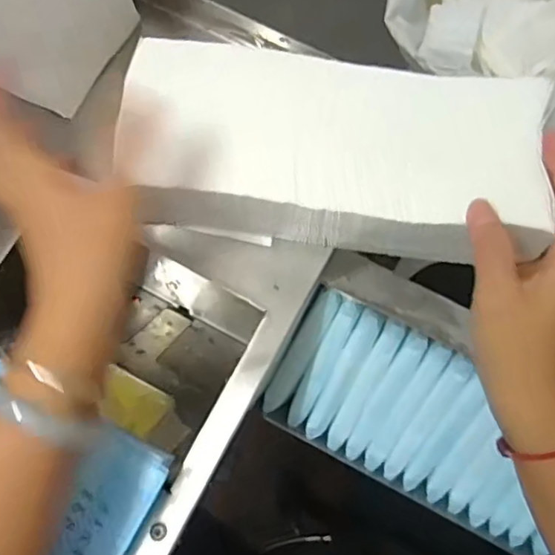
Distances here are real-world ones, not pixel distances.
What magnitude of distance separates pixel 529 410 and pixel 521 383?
0.016 metres

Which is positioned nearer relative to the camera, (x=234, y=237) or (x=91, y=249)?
(x=91, y=249)

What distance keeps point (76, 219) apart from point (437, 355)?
263mm

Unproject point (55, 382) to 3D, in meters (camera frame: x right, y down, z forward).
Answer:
(-0.099, 0.047, 0.252)

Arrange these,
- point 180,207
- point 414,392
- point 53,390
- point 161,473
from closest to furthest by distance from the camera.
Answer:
point 53,390 < point 161,473 < point 180,207 < point 414,392

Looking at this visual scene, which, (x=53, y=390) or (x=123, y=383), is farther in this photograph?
(x=123, y=383)

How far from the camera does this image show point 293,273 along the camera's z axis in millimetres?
380

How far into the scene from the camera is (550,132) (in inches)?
12.48

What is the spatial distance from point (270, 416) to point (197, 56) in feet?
0.904

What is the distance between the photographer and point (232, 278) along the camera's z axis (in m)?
0.377

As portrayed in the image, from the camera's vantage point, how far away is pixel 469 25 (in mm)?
727

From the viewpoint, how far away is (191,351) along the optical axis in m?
0.488

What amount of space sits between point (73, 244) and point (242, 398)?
153 mm

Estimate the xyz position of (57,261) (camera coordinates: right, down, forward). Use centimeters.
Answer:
(-10.3, -0.7, 26.2)

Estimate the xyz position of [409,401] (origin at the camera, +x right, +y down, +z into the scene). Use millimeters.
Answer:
(97, 91, 423)

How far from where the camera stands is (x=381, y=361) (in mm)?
418

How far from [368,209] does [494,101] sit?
107mm

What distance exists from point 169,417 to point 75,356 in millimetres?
155

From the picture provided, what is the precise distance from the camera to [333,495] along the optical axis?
2.098 feet

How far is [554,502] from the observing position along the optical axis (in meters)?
0.321

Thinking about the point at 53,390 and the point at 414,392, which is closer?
the point at 53,390

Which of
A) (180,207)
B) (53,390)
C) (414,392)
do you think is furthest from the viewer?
(414,392)

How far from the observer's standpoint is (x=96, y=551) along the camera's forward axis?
31.1 centimetres
